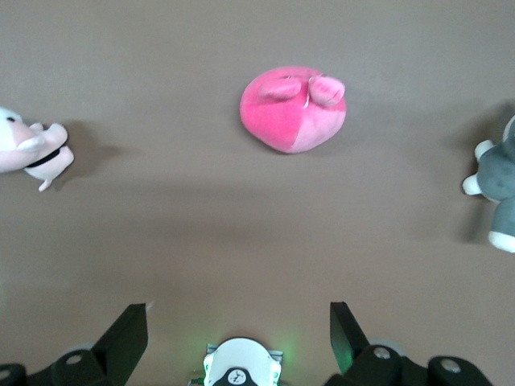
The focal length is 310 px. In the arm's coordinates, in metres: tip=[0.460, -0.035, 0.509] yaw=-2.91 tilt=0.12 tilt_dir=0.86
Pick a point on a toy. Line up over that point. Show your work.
Toy: pixel (292, 106)
Spot straight below the gripper: (275, 176)
Error right in the image ~ 0.032 m
Error up in the image ~ 0.133 m
Image right, in the arm's axes = (cos(yaw), sin(yaw)) = (cos(-2.91), sin(-2.91)) = (-0.973, -0.230)
Image up, in the arm's axes = (-sin(yaw), cos(yaw)) = (0.230, -0.973)
Move = error right * image right + error up * image up = 0.032 * (-0.973, -0.230) + 0.133 * (0.230, -0.973) = (-0.001, -0.137) m
Goal = tip + move = (0.460, -0.035) + (-0.001, -0.137) = (0.459, -0.172) m
Distance to move = sqrt((-0.001)**2 + (-0.137)**2) = 0.137 m
Lined up before the move (within 0.02 m)? 0.137 >= 0.02, so no
